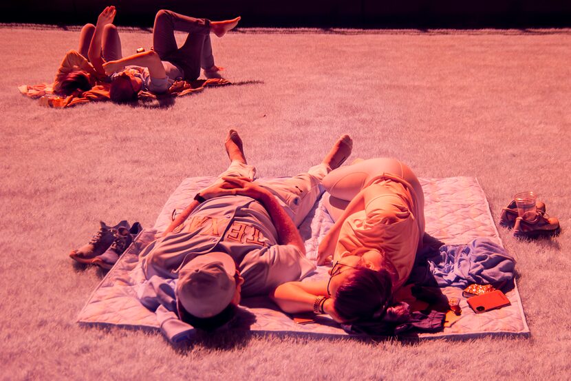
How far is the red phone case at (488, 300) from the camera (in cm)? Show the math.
Edges: (469, 307), (506, 296)
True span across the line of sight ≈ 16.4 cm
Span in the image = √((506 - 469)² + (307 - 296)²) = 39 px
Focal length ≈ 560 px
Distance from the camera = focal length × true span / span in the image = 560 × 16.4 / 39 = 235.5 cm
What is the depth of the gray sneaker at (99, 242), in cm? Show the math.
Edges: (79, 263), (123, 220)
True span across the line of sight ≈ 31.6 cm
Span in the image = √((123 - 79)² + (263 - 220)²) = 62 px
Distance from the camera = focal length × true span / span in the image = 560 × 31.6 / 62 = 285.4 cm
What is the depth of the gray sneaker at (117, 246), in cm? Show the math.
Edges: (136, 221), (100, 267)
True span across the line of sight ≈ 30.3 cm
Span in the image = √((136 - 100)² + (267 - 221)²) = 58 px
Distance from the camera = focal length × true span / span in the image = 560 × 30.3 / 58 = 292.6 cm
